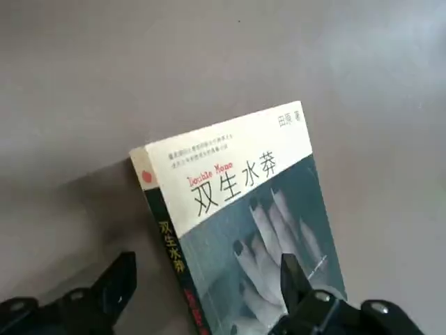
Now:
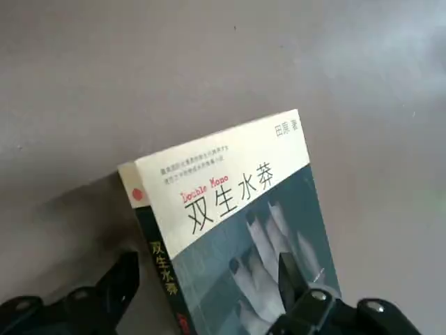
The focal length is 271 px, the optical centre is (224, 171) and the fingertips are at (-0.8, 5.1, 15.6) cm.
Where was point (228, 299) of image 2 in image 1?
[232, 278]
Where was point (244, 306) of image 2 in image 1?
[247, 285]
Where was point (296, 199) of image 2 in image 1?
[298, 188]
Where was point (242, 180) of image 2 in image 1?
[245, 167]
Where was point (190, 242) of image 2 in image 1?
[196, 223]
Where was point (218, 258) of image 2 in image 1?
[222, 240]
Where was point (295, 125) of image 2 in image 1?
[297, 117]
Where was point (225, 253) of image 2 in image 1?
[229, 236]
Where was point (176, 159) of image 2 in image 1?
[183, 145]
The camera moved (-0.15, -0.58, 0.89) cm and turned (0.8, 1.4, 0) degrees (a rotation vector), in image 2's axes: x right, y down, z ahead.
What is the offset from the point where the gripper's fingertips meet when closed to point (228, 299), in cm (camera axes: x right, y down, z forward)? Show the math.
In image 1: (232, 278)
Lens distortion: small
Without the rotation = (232, 278) rotated by (-0.8, -1.4, 0) degrees = (225, 282)
Parallax in y = 282 - 299 = -17 px
Pixels from centre = 282 - 171 = 111 px
Depth = (focal length × move down - pixels from centre × move ahead) / parallax = (271 × (-0.58) - 111 × 0.89) / (-17) = (-157.18 - 98.79) / (-17) = -255.97 / (-17) = 15.1 cm
Right of the camera = (x - centre x) × depth / focal length = (228 - 224) × 15.1 / 271 = 0.2 cm
Down from the camera = (y - centre y) × depth / focal length = (299 - 171) × 15.1 / 271 = 7.1 cm
Offset = (right, down, depth) - fingertips = (0.2, 7.1, 15.1) - (-0.8, 5.1, 15.6) = (1.0, 2.0, -0.5) cm
Is that point where the fingertips would close? no
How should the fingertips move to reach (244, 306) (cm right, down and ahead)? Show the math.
In image 1: (247, 285)
Lens distortion: small
Without the rotation = (247, 285) rotated by (-0.8, -1.4, 0) degrees = (240, 289)
Parallax in y = 289 - 306 = -17 px
Pixels from centre = 289 - 171 = 118 px
Depth = (focal length × move down - pixels from centre × move ahead) / parallax = (271 × (-0.58) - 118 × 0.89) / (-17) = (-157.18 - 105.02) / (-17) = -262.2 / (-17) = 15.4 cm
Right of the camera = (x - centre x) × depth / focal length = (244 - 224) × 15.4 / 271 = 1.1 cm
Down from the camera = (y - centre y) × depth / focal length = (306 - 171) × 15.4 / 271 = 7.7 cm
Offset = (right, down, depth) - fingertips = (1.1, 7.7, 15.4) - (-0.8, 5.1, 15.6) = (1.9, 2.6, -0.2) cm
Is that point where the fingertips would close? no
